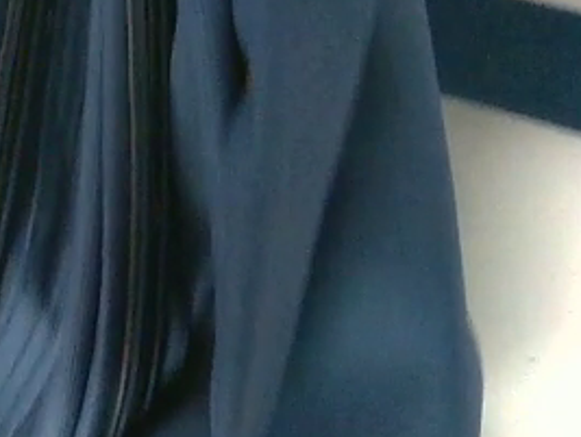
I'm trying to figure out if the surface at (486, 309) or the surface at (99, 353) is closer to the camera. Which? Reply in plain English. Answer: The surface at (99, 353), I think.
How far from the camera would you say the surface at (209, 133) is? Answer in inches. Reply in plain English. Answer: That's 5.3 inches.
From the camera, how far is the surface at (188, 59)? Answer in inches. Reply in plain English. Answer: Depth: 5.4 inches.
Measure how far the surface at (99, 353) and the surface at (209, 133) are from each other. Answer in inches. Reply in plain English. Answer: Looks like 1.7 inches.
